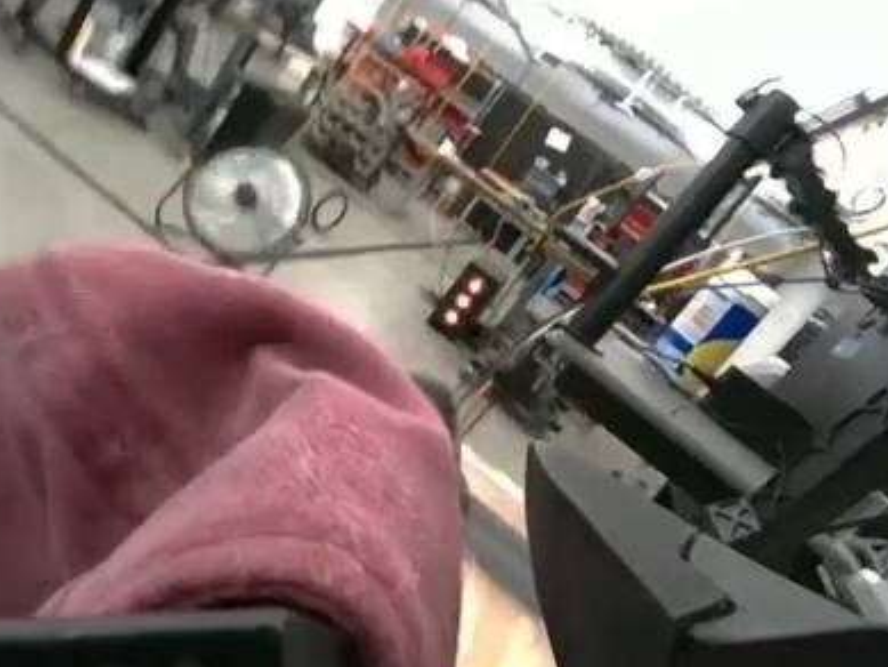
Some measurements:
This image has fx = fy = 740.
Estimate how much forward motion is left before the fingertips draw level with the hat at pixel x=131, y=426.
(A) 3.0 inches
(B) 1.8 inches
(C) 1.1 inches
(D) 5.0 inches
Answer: C
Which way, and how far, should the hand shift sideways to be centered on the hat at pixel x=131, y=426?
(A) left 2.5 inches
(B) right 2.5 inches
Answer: A
